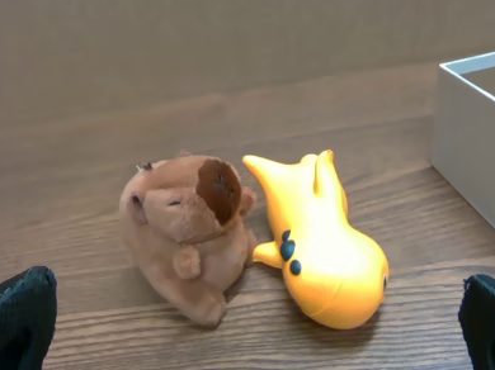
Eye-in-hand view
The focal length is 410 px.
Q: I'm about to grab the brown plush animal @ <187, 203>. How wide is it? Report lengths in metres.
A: Looks like 0.096m.
